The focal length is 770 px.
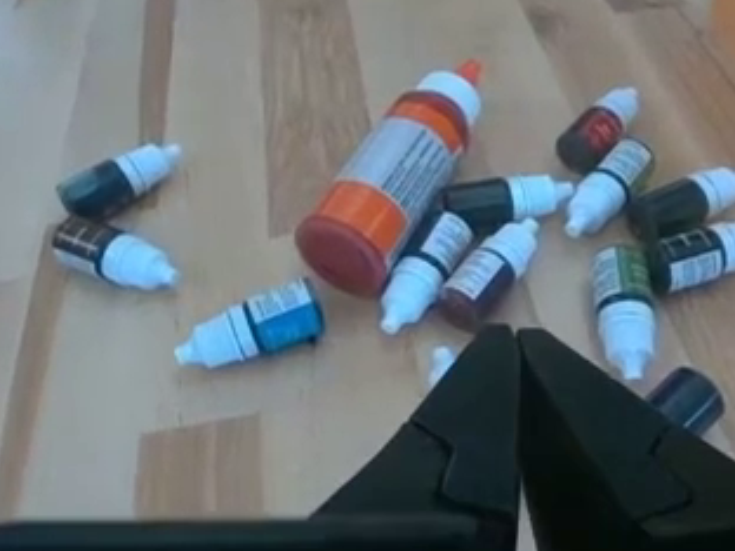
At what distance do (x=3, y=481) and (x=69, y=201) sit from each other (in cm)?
10.4

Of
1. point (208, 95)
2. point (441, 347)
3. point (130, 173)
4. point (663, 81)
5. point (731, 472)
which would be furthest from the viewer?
point (208, 95)

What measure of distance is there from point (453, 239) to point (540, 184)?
1.70 inches

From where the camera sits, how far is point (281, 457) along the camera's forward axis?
240 mm

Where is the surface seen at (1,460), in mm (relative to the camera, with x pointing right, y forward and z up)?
(-112, 250, -56)

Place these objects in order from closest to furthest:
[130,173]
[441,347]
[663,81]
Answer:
[441,347] → [130,173] → [663,81]

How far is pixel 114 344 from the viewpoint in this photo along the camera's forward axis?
273 millimetres

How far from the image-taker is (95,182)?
301mm

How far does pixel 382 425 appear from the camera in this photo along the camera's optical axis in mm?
243

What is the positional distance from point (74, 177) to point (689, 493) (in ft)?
0.93

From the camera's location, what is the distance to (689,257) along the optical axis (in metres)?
0.25

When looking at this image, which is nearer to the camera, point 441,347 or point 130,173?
point 441,347

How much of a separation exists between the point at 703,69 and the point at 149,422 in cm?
27.6

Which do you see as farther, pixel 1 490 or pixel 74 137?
pixel 74 137

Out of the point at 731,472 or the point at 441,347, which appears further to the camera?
the point at 441,347

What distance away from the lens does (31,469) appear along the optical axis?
0.812ft

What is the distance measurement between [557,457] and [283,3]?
0.37 m

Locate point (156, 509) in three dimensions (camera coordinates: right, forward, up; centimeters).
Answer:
(-6.1, 23.5, -6.8)

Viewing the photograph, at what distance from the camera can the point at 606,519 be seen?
6.5 centimetres

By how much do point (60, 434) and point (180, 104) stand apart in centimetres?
16.4

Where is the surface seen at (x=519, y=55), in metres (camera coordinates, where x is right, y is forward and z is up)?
(0.073, 0.354, 0.105)

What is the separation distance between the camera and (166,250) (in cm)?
29.8

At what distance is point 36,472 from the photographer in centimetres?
24.7
